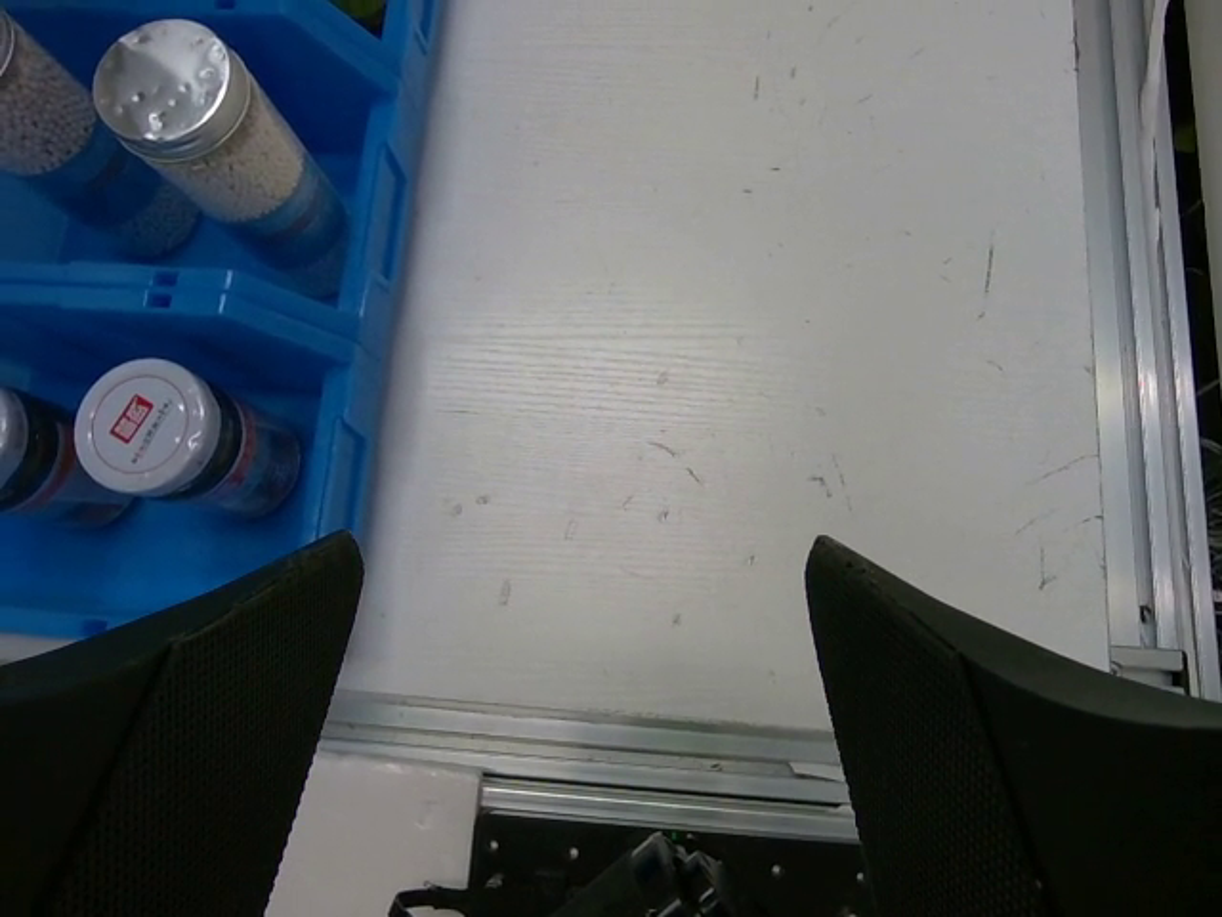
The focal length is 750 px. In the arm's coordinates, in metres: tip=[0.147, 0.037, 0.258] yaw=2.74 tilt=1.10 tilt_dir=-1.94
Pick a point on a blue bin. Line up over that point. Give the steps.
Blue bin: at (83, 310)
Where the gripper would land: (635, 599)
Error right in the image ≈ -0.236 m
Error up in the image ≈ 0.118 m
Image right, in the arm's axes = (cos(yaw), sin(yaw)) = (cos(2.74), sin(2.74)) = (-0.920, 0.391)
Image up, in the arm's axes = (-sin(yaw), cos(yaw)) = (-0.391, -0.920)
Move = error right × image right + error up × image up = -0.236 × (-0.920, 0.391) + 0.118 × (-0.391, -0.920) = (0.171, -0.201) m
Target = tip + move = (0.147, 0.037) + (0.171, -0.201) = (0.318, -0.164) m
Distance to move = √(0.171² + (-0.201)²) = 0.264 m
Lined up to begin with (within 0.02 m)? 0.264 ≥ 0.02, so no
